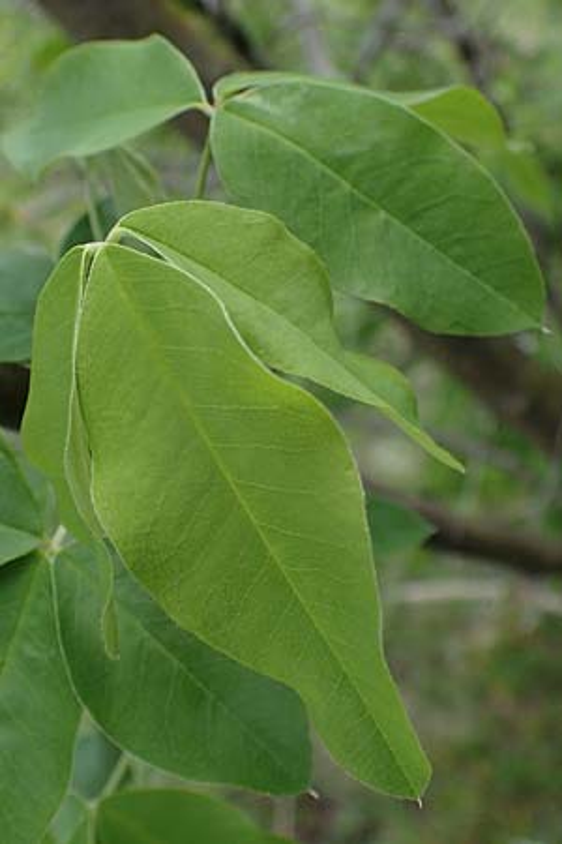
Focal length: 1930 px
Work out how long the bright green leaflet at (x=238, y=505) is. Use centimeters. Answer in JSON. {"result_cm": 7.4}
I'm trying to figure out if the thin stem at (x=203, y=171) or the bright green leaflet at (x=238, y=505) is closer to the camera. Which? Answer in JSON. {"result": "bright green leaflet"}
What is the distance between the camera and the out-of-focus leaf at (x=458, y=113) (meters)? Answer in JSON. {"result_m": 0.305}
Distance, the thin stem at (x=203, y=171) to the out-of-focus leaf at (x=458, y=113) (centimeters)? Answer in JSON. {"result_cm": 4.2}
